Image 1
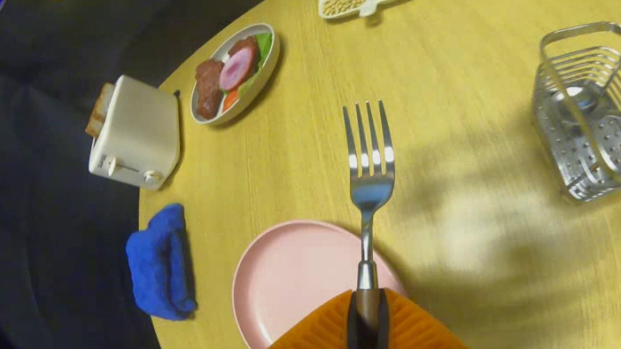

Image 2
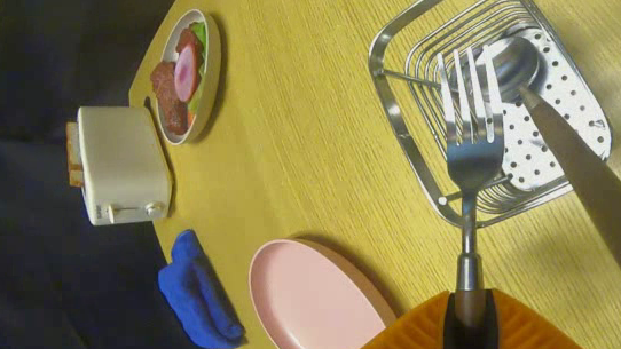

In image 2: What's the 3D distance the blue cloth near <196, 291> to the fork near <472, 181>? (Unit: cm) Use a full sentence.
The fork near <472, 181> lies at a distance from the blue cloth near <196, 291> of about 48 centimeters.
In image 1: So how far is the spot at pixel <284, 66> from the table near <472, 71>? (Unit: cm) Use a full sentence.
The table near <472, 71> lies at a distance from the spot at pixel <284, 66> of about 26 centimeters.
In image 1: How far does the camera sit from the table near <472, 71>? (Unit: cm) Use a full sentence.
Seen from the camera, the table near <472, 71> lies at a depth of 22 centimeters.
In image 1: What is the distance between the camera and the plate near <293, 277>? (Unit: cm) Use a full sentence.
The plate near <293, 277> has a depth from the camera of 26 centimeters.
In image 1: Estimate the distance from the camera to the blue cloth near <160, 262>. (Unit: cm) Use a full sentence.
Along the camera's viewing axis, the blue cloth near <160, 262> is 35 centimeters out.
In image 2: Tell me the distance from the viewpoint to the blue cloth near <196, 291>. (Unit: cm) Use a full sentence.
The distance from the camera to the blue cloth near <196, 291> is 50 centimeters.
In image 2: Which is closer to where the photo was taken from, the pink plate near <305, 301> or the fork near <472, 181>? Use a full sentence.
Between the pink plate near <305, 301> and the fork near <472, 181>, the one that comes first in depth is the fork.
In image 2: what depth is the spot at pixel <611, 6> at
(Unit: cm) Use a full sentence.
The spot at pixel <611, 6> has a depth from the camera of 15 centimeters.
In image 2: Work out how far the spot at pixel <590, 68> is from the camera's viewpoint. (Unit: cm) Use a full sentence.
The camera's distance to the spot at pixel <590, 68> comes out to 16 centimeters.
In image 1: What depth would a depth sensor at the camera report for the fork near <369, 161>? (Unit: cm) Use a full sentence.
The distance between the lens and the fork near <369, 161> is 15 centimeters.
